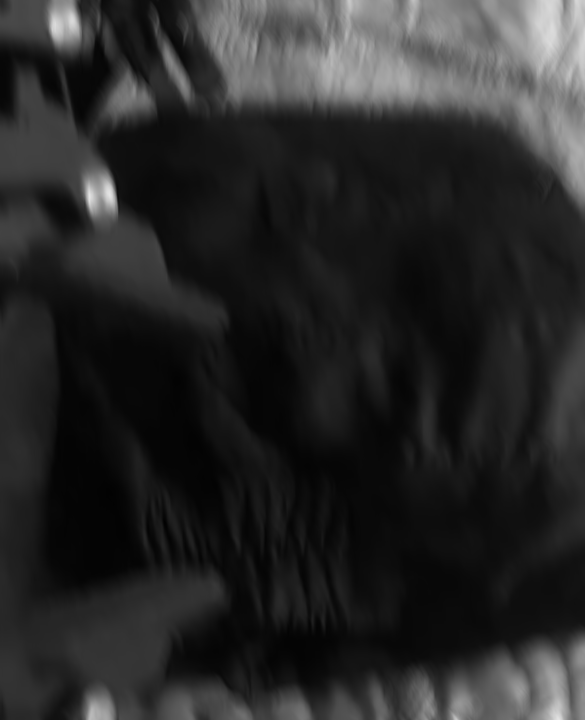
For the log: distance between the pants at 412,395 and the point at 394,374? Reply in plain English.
The point at 394,374 lies at a distance from the pants at 412,395 of about 0.8 centimeters.
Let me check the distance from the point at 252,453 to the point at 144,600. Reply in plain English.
The vector from the point at 252,453 to the point at 144,600 has a length of 6.0 centimeters.
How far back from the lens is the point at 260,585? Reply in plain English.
Measured from the camera, the point at 260,585 is 13.8 centimeters away.
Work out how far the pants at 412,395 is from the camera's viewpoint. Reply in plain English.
From the viewpoint of this photo, the pants at 412,395 are 15.5 centimeters away.
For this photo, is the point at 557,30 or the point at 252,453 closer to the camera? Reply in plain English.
Comparing the point at 557,30 with the point at 252,453, the nearer to the camera is the point at 252,453.
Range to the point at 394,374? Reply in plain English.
Along the camera's viewing axis, the point at 394,374 is 15.9 centimeters out.
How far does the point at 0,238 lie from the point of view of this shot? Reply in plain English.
In camera coordinates, the point at 0,238 has a depth of 6.9 centimeters.
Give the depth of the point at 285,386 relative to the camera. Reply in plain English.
As far as I can tell, the point at 285,386 is 15.5 centimeters from the camera.
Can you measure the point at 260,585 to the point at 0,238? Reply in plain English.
Measured point to point, the point at 260,585 and the point at 0,238 are 10.3 centimeters apart.
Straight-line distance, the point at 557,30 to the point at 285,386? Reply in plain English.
Measured in 3D, the distance from the point at 557,30 to the point at 285,386 is 103.1 centimeters.
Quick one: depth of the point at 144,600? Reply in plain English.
In this image, the depth of the point at 144,600 is roughly 9.2 centimeters.
